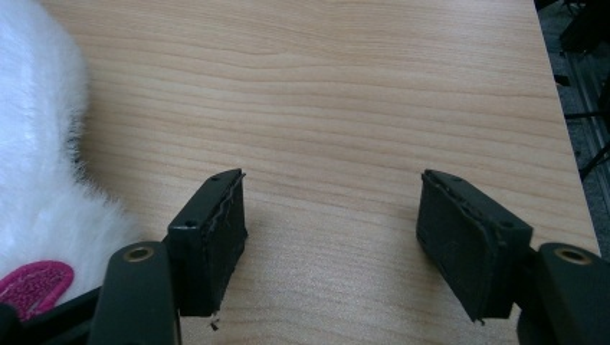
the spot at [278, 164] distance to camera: 12.3 cm
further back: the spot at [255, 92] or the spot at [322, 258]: the spot at [255, 92]
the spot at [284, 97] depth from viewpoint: 14.1 cm
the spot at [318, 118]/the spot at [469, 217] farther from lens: the spot at [318, 118]
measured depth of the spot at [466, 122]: 13.3 cm
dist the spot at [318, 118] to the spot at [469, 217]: 7.9 cm
